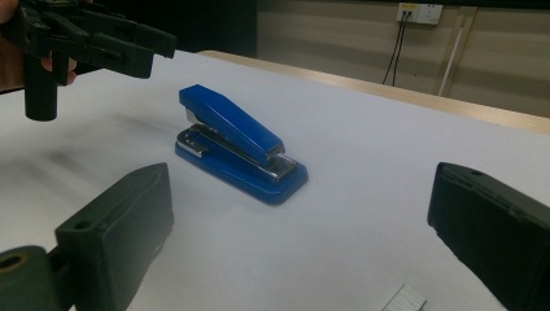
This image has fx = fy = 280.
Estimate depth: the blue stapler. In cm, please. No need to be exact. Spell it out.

twenty-five centimetres

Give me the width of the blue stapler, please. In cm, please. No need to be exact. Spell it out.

six centimetres

